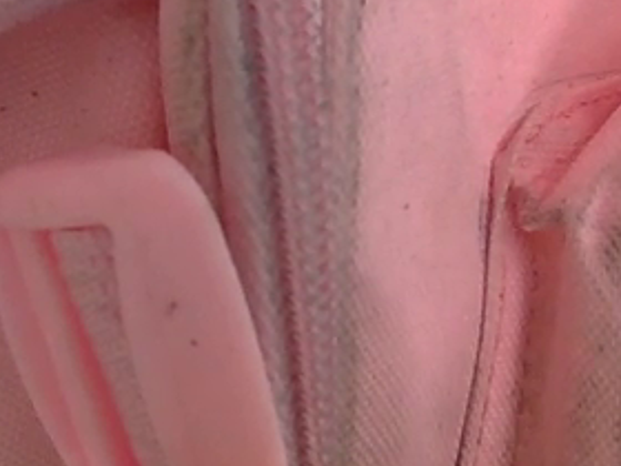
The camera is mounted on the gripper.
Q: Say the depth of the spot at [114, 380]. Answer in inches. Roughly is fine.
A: around 3 in
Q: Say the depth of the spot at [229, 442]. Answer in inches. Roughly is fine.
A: around 3 in
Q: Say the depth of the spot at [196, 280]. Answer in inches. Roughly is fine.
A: around 3 in
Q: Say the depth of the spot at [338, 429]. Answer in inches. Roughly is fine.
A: around 3 in
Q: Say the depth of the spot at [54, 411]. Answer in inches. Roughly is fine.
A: around 3 in
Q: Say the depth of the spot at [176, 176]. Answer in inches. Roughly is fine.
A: around 3 in
